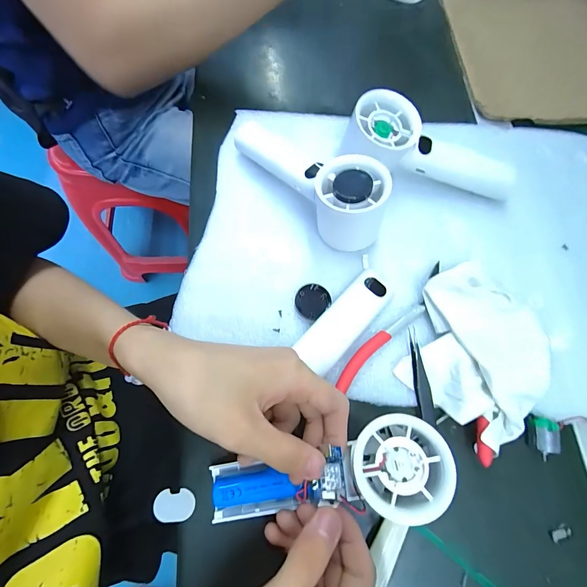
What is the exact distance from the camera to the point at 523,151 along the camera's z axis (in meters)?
0.325

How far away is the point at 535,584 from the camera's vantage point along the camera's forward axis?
0.220m

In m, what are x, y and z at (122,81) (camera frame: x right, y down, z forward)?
(-0.175, -0.217, 0.328)

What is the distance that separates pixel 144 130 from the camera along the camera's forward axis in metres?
0.528

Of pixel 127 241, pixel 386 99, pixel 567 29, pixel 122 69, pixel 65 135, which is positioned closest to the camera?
pixel 386 99

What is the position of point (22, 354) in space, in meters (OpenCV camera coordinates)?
(-0.195, 0.044, 0.231)

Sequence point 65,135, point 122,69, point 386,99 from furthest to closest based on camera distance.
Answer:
point 65,135 → point 122,69 → point 386,99

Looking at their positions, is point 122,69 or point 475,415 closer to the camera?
point 475,415

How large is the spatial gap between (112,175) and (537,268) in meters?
0.656

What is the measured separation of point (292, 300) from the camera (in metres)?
0.270

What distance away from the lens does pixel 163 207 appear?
729mm

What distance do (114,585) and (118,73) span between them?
57.6cm

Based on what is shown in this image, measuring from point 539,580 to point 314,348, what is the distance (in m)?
0.221

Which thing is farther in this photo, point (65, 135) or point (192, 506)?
point (65, 135)

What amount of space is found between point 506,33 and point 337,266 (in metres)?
0.403

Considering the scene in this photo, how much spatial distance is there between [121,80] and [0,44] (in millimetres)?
262

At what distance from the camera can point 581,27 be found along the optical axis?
1.303ft

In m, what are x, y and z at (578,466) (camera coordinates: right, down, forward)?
(0.216, 0.131, 0.243)

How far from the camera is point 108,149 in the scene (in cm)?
53.6

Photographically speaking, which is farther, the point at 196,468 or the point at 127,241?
the point at 127,241

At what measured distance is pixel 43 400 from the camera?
0.861 feet

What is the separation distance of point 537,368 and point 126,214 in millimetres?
1155

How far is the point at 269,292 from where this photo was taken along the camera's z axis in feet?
0.908
